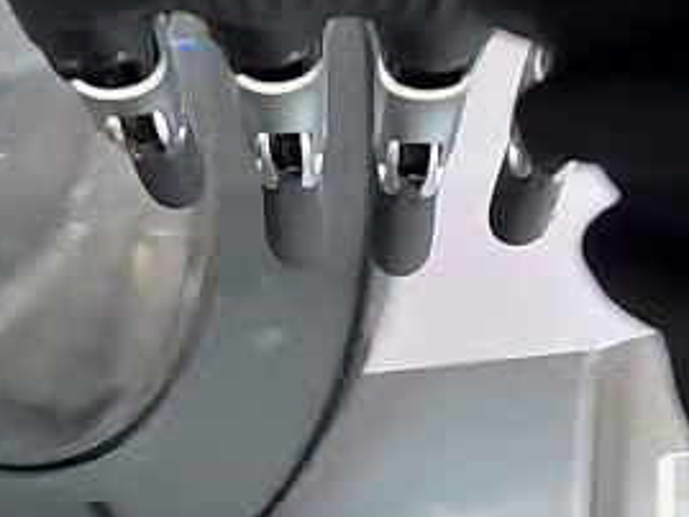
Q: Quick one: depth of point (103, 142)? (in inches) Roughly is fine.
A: ~11 in.
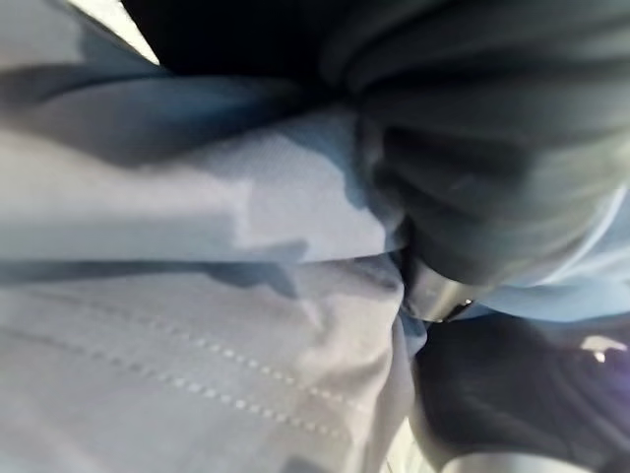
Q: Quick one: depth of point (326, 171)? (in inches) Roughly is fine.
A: ~3 in.
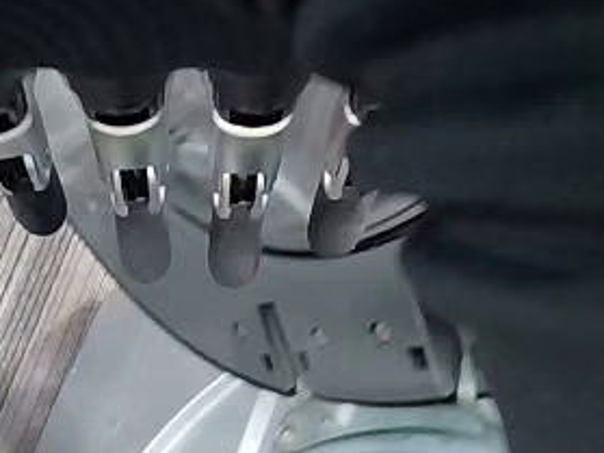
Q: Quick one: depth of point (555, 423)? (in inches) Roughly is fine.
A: ~3 in.
